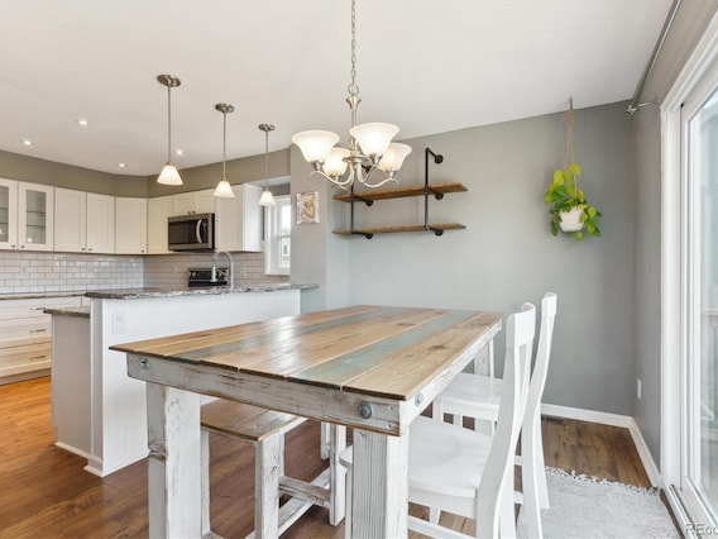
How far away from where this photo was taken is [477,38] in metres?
2.05

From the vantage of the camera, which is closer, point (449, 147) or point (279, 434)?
point (279, 434)

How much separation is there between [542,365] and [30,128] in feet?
14.5

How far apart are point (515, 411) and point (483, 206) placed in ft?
8.15

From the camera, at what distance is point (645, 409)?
7.63 feet

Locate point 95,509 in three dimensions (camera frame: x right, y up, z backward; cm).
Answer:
(-127, -116, -184)

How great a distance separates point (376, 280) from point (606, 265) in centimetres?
192

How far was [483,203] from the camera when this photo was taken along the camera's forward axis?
3.23m

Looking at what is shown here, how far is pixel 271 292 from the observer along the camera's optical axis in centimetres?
330

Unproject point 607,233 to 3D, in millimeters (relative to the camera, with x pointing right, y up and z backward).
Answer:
(1828, 265, -2774)

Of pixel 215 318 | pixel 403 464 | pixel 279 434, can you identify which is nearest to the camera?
pixel 403 464

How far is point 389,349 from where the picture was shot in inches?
49.6

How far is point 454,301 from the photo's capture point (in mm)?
3347

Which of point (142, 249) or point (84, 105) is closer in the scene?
point (84, 105)

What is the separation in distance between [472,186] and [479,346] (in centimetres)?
211

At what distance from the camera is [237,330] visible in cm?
160

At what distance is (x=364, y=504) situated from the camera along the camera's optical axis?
890mm

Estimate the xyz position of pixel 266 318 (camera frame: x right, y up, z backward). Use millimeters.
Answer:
(-796, -418, -3262)

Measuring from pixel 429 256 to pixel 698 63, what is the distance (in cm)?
221

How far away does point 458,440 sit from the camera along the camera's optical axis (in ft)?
4.34

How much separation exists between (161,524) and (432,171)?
3.09 m

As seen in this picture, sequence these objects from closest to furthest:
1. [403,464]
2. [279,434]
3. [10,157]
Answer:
[403,464], [279,434], [10,157]

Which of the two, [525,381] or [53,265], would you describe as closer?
[525,381]
